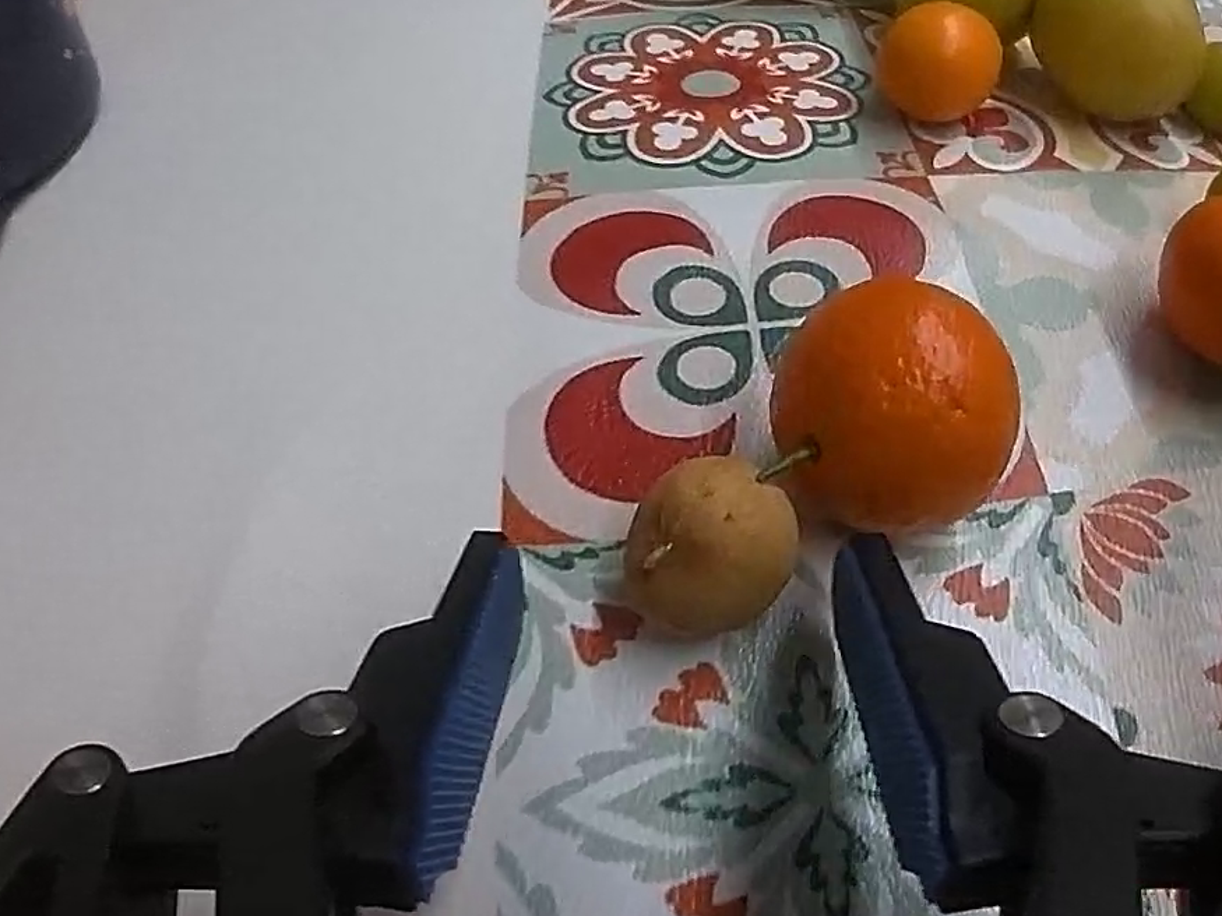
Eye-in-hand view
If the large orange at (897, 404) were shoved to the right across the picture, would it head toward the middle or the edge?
the edge
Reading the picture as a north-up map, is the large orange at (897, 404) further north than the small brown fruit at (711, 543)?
yes
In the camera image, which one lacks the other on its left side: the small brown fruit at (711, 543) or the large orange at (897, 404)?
the small brown fruit
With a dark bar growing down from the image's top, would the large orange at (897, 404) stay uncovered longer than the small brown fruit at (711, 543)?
no
